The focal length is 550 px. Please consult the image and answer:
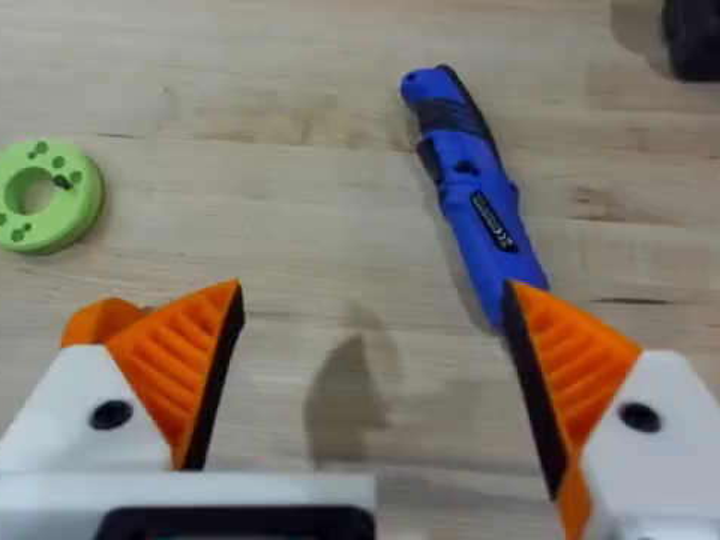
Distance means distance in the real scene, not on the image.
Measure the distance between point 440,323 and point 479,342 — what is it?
0.030m

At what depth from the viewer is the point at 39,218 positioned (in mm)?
400

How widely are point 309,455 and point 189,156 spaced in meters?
0.242

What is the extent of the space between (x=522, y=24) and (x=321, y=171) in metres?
0.207

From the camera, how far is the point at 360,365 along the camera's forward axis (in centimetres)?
38.4

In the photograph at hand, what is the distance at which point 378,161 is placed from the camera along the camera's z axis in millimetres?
421

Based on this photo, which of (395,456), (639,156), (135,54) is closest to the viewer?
(395,456)

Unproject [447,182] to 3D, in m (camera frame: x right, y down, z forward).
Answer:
(0.060, -0.061, 0.377)

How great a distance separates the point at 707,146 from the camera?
412mm

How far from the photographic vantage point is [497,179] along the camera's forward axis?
1.220ft

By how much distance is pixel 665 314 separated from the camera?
38.4 centimetres

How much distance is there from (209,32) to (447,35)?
198mm

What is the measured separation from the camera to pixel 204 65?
44.9 cm

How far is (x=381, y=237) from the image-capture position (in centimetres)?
40.6

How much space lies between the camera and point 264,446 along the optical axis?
0.374 meters

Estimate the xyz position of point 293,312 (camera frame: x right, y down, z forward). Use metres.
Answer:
(-0.048, 0.031, 0.395)

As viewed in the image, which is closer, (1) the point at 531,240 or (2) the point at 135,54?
(1) the point at 531,240

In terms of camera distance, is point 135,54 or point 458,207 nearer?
point 458,207

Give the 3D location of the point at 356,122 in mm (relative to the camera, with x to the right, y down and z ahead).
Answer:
(-3, -116, 430)

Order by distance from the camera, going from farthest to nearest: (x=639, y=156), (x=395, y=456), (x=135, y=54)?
1. (x=135, y=54)
2. (x=639, y=156)
3. (x=395, y=456)

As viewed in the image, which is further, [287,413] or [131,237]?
[131,237]

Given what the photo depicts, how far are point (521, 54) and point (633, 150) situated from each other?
117 mm

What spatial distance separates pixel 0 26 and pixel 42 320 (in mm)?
263
